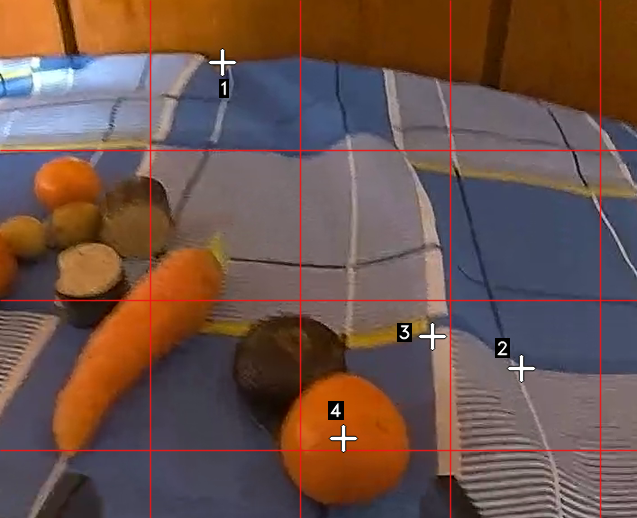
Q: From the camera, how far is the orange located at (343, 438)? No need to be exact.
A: Along the camera's viewing axis, the orange located at (343, 438) is 0.16 meters out.
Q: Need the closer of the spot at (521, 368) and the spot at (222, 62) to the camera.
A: Comparing the spot at (521, 368) and the spot at (222, 62), the smaller distance from the camera belongs to the spot at (521, 368).
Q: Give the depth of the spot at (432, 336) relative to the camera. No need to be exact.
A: The camera is separated from the spot at (432, 336) by 0.21 meters.
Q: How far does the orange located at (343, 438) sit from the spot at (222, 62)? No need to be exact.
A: The vector from the spot at (222, 62) to the orange located at (343, 438) has a length of 0.41 meters.
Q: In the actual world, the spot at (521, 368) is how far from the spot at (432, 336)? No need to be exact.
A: The distance separating the spot at (521, 368) and the spot at (432, 336) is roughly 0.04 meters.
